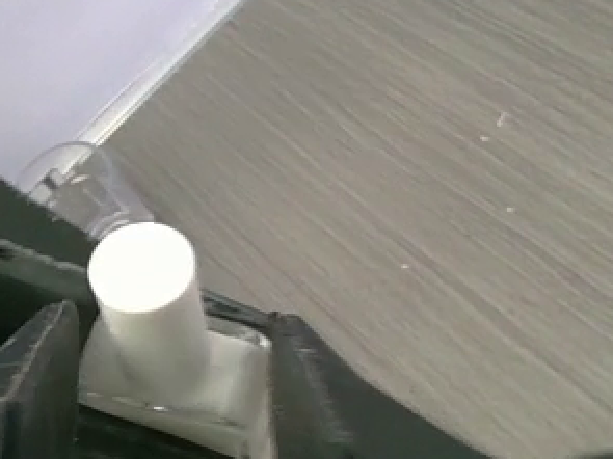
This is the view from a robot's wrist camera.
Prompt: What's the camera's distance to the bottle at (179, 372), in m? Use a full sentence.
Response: From the viewpoint of this photo, the bottle at (179, 372) is 0.134 metres away.

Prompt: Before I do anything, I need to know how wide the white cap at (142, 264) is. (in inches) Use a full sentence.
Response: A grasp on the white cap at (142, 264) requires a jaw opening of about 0.6 inches.

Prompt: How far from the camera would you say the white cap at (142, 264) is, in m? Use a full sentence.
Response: The distance between the lens and the white cap at (142, 264) is 0.118 metres.

